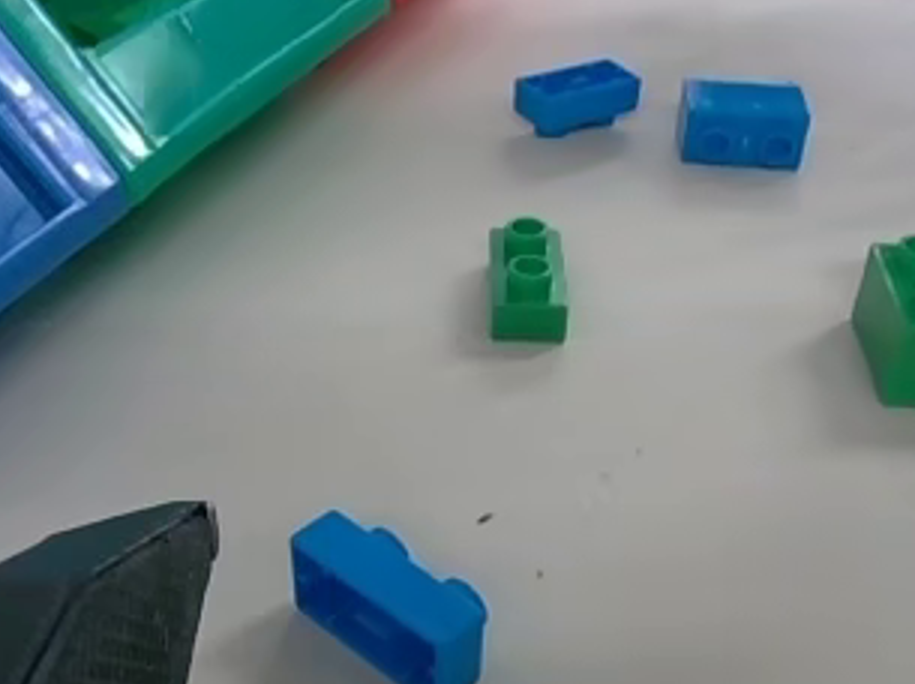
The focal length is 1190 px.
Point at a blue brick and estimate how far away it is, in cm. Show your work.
Pixel: (385, 607)
Opposite edges: (296, 531), (482, 672)
Span in the image = sqrt((482 - 296)^2 + (672 - 531)^2) = 233 px
Actual span ≈ 3.4 cm
Depth = focal length * actual span / span in the image = 1190 * 3.4 / 233 = 17.4 cm
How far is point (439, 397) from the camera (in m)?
0.22
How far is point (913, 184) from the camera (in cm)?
29.6
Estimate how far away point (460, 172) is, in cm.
29.0
